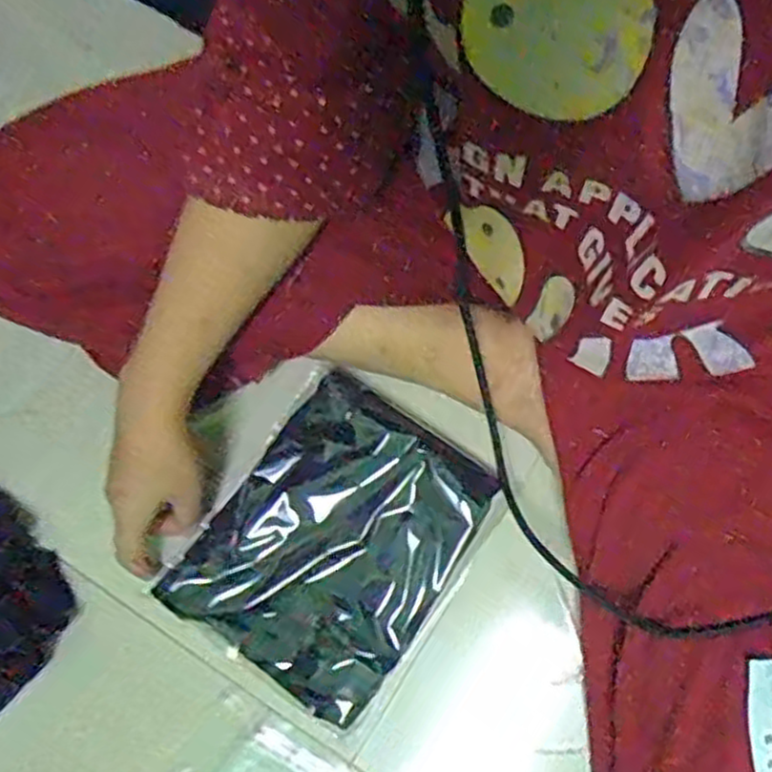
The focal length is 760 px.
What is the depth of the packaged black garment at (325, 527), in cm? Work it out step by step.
Edge pixels: (423, 424), (248, 662)
True span ≈ 19.7 cm
Apparent span = √((423 - 248)² + (662 - 424)²) = 295 px
Depth = focal length · true span / apparent span = 760 · 19.7 / 295 = 50.8 cm
